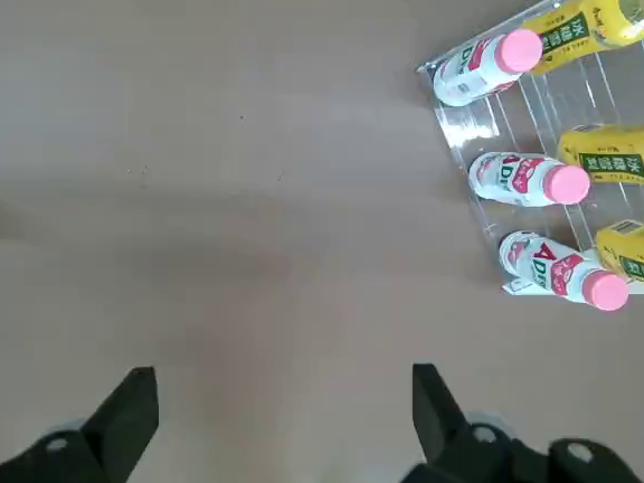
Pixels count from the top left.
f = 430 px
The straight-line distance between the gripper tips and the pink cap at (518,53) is 15.2 in.
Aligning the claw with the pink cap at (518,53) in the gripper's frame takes 8.0 in right and 7.1 in up.
